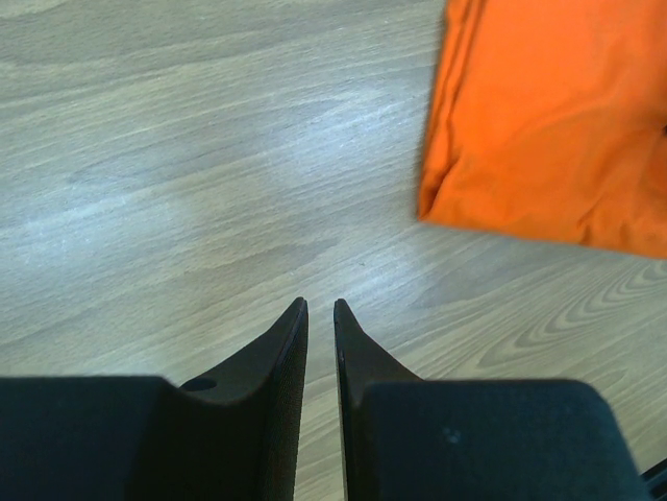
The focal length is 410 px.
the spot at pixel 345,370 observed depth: 8.3 centimetres.
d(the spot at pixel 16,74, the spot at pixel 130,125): 5.5 centimetres.
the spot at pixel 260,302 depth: 25.1 centimetres.
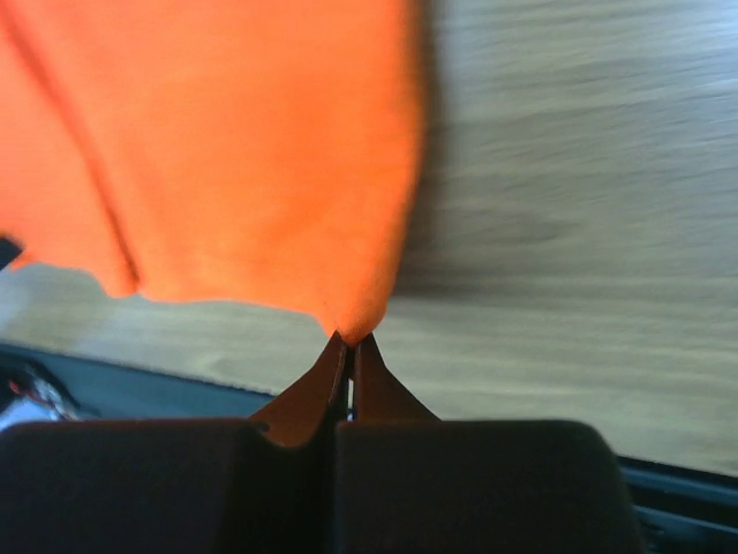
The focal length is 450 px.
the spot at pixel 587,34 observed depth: 8.5 centimetres.
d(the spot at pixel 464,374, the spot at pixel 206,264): 11.0 centimetres.
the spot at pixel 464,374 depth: 17.7 centimetres.
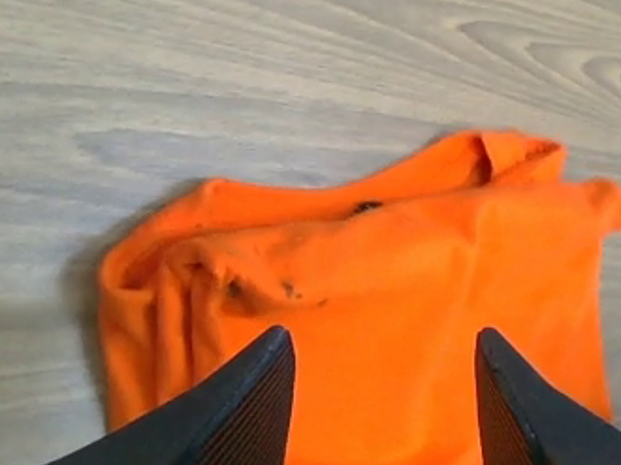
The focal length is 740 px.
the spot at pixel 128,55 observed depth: 24.4 centimetres.
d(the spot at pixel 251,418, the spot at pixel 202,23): 18.4 centimetres.
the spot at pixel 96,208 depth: 23.6 centimetres.
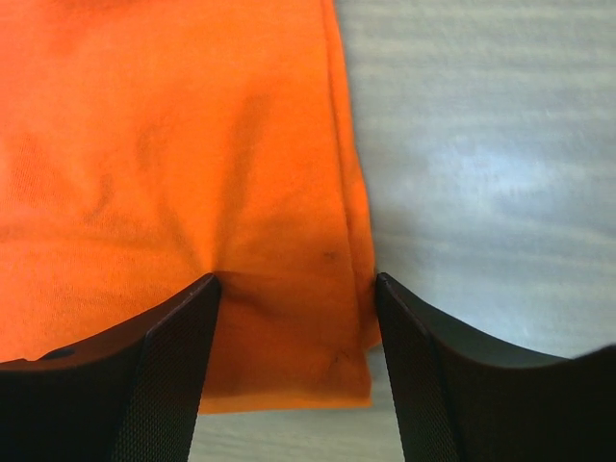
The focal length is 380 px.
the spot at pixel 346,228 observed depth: 14.4 centimetres.
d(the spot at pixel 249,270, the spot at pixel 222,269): 1.1 centimetres.
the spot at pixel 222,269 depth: 15.0 centimetres.
